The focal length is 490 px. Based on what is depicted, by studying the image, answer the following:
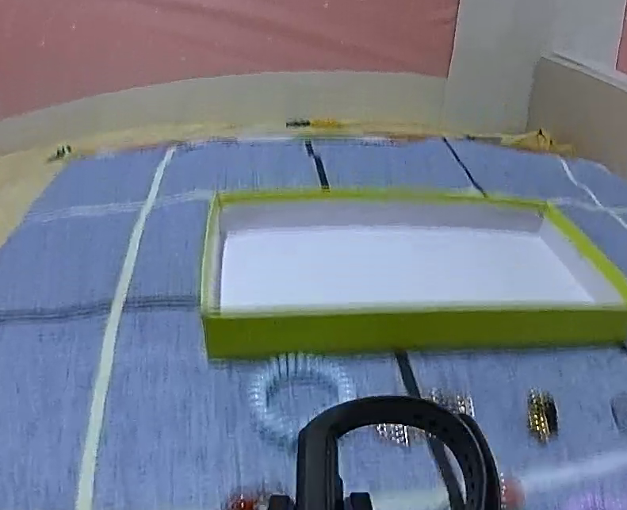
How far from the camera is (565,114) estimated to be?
1.316 meters

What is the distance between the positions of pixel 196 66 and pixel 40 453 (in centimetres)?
137.3

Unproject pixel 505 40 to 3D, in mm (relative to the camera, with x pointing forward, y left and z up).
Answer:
(1393, -597, 732)

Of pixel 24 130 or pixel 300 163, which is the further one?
pixel 24 130

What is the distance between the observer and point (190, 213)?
402 mm

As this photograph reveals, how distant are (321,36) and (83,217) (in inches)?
46.21

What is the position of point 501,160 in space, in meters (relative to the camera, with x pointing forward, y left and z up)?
(0.556, -0.222, 0.124)

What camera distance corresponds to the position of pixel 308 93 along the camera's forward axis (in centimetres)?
146.1

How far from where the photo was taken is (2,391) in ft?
0.738

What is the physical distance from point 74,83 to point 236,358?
1.419m

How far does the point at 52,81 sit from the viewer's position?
1304 millimetres

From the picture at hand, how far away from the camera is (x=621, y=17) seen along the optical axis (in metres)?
1.062

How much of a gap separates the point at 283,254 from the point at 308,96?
4.034ft

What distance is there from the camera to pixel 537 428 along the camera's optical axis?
0.685 ft

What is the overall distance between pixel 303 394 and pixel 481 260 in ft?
0.627

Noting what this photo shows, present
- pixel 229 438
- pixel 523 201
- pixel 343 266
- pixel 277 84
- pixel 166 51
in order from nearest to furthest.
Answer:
1. pixel 229 438
2. pixel 343 266
3. pixel 523 201
4. pixel 166 51
5. pixel 277 84

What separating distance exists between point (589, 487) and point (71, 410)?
26.0 centimetres

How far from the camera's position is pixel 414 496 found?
0.596 feet

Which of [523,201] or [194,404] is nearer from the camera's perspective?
[194,404]

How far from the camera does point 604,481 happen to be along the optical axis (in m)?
0.187

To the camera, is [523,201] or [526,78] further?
[526,78]

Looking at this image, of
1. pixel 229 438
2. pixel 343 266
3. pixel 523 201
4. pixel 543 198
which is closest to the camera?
pixel 229 438

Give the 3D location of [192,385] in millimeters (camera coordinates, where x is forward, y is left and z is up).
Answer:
(235, 62, -64)
